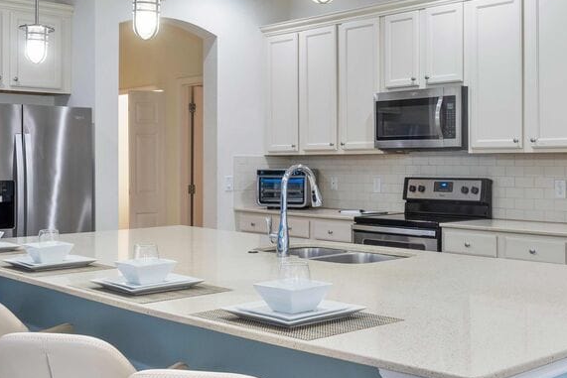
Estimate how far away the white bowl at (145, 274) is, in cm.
242.4
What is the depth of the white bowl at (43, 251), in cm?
294.1
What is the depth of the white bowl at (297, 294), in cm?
190.2
